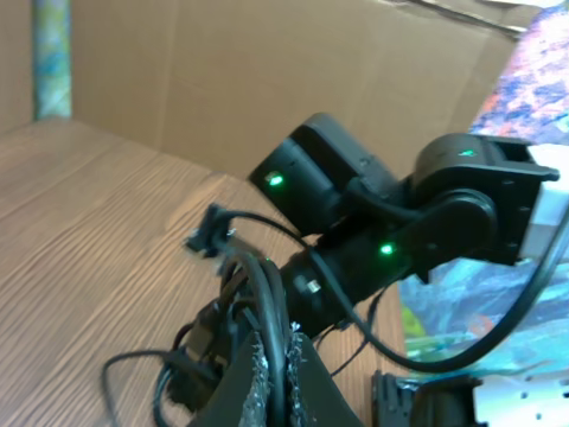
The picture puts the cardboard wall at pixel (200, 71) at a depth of 0.765 metres.
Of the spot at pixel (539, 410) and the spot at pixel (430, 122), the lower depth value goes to the spot at pixel (539, 410).
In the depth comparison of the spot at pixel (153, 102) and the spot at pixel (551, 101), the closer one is the spot at pixel (551, 101).
